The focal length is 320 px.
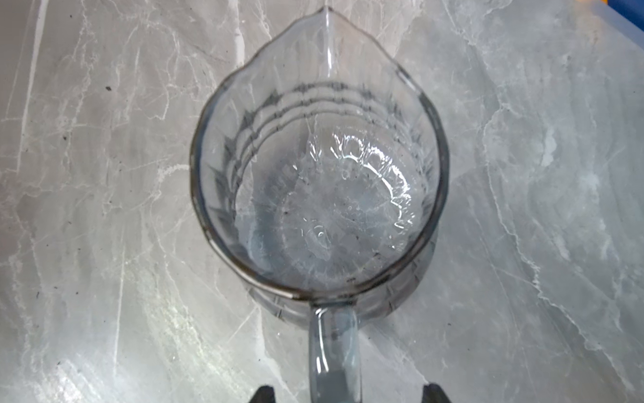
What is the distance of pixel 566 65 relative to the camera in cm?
20.1

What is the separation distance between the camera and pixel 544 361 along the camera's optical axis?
0.163 meters

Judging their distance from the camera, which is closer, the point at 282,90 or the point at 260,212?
the point at 282,90

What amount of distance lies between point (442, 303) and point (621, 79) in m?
0.184

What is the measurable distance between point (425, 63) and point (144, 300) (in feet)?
0.698

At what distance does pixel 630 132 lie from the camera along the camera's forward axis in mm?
188

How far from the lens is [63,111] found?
217 mm

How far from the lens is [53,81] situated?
8.76 inches

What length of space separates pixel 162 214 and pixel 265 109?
0.111m

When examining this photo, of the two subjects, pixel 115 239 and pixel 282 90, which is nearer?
pixel 282 90

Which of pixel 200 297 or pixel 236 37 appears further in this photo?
pixel 236 37

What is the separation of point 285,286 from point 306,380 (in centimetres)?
10.2

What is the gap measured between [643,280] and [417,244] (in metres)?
0.179

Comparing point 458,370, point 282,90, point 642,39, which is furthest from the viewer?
point 642,39

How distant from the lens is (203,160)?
0.331 feet

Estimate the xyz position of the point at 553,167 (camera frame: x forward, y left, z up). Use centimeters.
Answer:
(18.7, -14.2, 2.0)

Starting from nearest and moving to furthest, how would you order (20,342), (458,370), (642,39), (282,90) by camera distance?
(282,90), (458,370), (20,342), (642,39)

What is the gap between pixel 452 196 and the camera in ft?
0.614

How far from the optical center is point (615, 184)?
18.1cm

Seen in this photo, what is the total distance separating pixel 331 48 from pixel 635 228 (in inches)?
7.96

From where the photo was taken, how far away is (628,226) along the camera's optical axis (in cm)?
17.5

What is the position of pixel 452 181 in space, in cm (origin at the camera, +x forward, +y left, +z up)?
(18.9, -7.9, 1.1)

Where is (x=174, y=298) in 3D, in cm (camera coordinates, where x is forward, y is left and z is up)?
(18.6, 8.0, -5.0)
